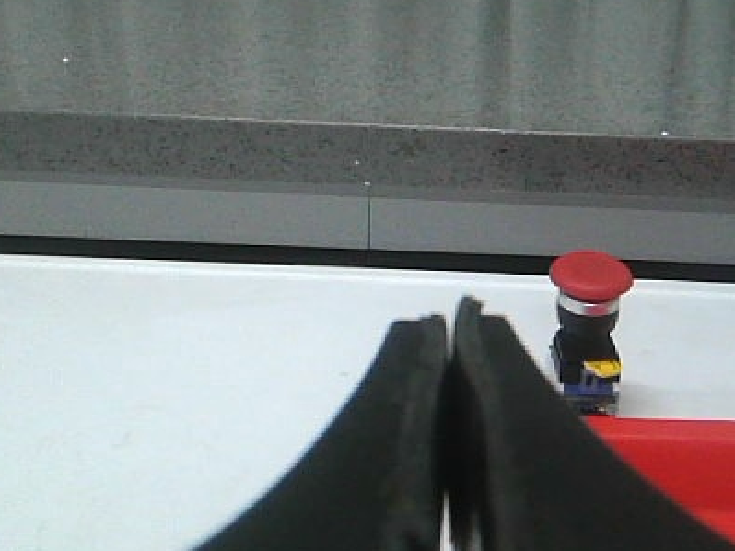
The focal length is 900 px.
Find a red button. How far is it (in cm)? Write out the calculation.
Location: (590, 277)
Edge pixels: (549, 276), (630, 276)
Size in the image = 630 - 549 = 81 px
True size ≈ 3.8 cm
Depth = focal length × true size / size in the image = 900 × 3.8 / 81 = 42.2 cm
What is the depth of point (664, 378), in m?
0.479
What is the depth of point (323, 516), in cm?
7.3
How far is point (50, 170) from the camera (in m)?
0.556
